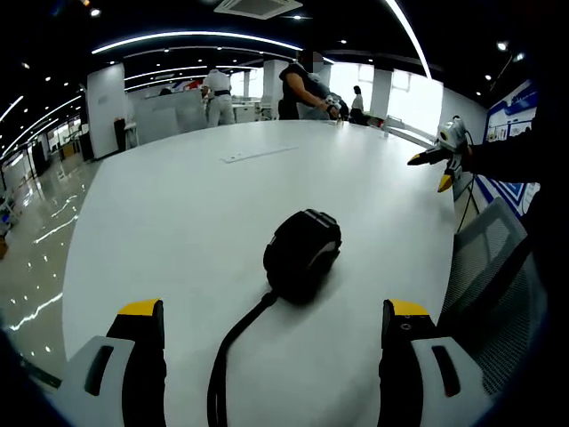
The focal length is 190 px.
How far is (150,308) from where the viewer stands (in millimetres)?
79

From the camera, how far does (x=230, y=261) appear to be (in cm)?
24.3

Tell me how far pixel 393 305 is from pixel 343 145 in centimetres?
85.3

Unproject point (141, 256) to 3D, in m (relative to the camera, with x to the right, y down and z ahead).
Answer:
(-0.213, 0.061, 0.228)

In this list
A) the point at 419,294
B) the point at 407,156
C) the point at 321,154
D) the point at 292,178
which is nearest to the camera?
the point at 419,294

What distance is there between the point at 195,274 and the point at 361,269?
0.23m

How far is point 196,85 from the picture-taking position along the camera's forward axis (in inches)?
197.58

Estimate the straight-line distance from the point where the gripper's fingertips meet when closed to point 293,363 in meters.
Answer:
0.09

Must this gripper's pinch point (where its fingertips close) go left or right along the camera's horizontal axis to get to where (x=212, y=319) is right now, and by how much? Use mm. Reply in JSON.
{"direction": "left", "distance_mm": 76}

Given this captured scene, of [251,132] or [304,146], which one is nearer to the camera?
[304,146]

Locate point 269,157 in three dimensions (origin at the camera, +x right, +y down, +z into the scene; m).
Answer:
(-0.031, -0.194, 0.584)

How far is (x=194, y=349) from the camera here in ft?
0.46

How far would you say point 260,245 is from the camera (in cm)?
27.1

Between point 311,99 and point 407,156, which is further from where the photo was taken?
point 311,99

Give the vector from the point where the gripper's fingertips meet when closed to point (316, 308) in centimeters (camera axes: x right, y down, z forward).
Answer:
(4.0, 4.6, 7.9)

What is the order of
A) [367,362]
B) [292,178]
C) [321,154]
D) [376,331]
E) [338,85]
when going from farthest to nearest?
[338,85]
[321,154]
[292,178]
[376,331]
[367,362]

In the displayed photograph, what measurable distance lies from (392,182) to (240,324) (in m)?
0.57

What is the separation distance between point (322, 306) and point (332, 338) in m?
0.04

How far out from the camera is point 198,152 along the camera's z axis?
0.61 meters

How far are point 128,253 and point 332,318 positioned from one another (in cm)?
31.3

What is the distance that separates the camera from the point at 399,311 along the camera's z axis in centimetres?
8.1

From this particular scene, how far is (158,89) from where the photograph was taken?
4.47 metres

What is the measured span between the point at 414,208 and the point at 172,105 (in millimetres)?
1299

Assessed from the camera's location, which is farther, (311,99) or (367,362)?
(311,99)

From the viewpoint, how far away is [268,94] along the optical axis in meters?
5.40

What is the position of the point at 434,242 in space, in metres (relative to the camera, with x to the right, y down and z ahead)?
(0.320, 0.052, 0.287)

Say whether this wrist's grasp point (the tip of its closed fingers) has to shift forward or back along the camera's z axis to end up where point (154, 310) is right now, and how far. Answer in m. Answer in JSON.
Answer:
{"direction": "back", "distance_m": 0.037}
